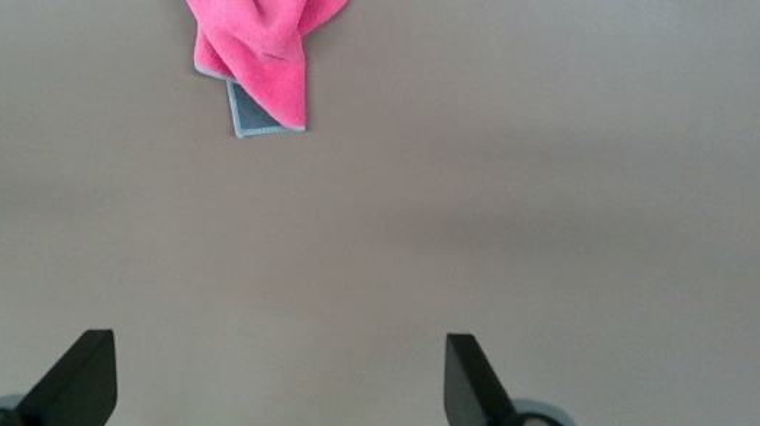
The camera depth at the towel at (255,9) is 19 inches.
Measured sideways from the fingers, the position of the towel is 2 inches left.
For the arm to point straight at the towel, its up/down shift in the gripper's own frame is 5 inches up.
